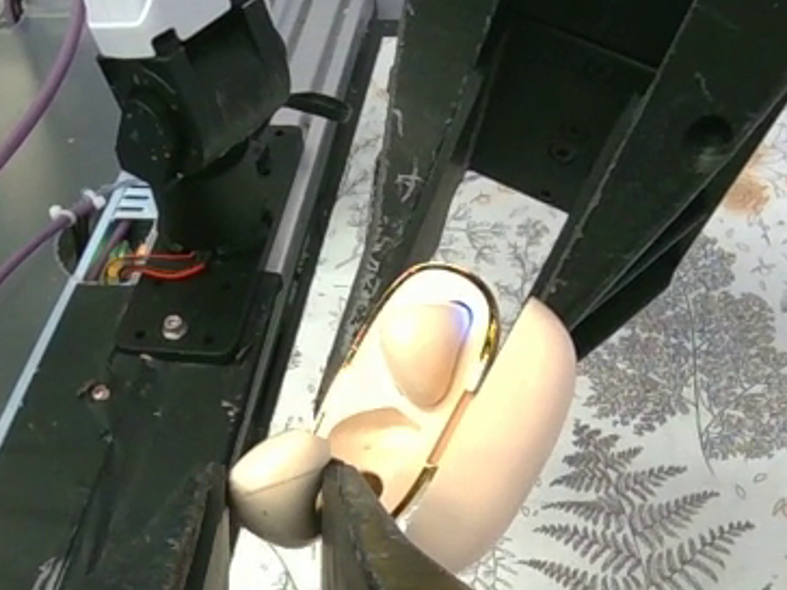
Width of the tiny pale earbud located at (427, 327) please. Answer in mm. Return JSON. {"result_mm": 13}
